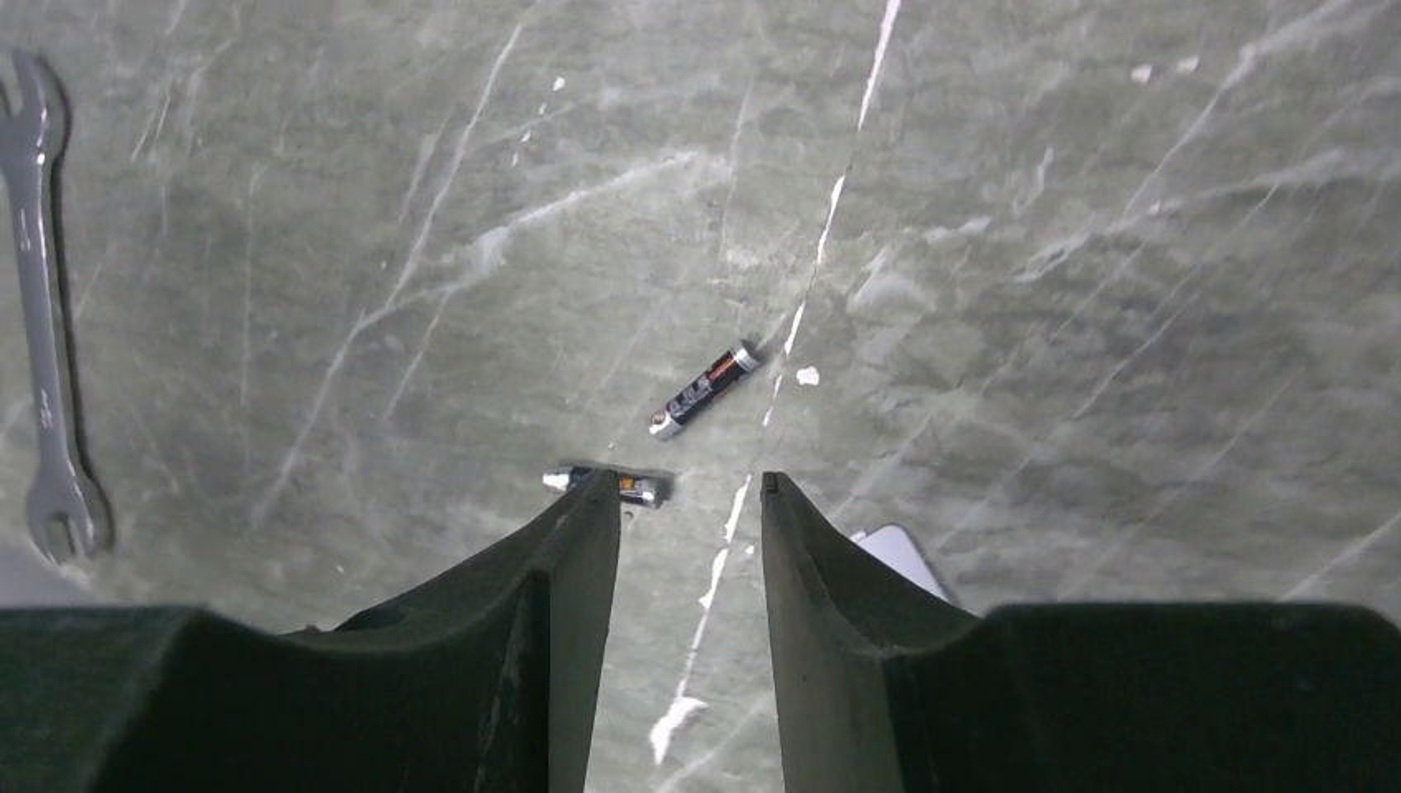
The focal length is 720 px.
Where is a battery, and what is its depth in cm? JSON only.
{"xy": [737, 362], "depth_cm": 22.3}
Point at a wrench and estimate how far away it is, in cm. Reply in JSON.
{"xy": [65, 504], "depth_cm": 33.1}
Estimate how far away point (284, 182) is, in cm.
27.7
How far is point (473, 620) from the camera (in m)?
0.071
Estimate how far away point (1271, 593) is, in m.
0.194
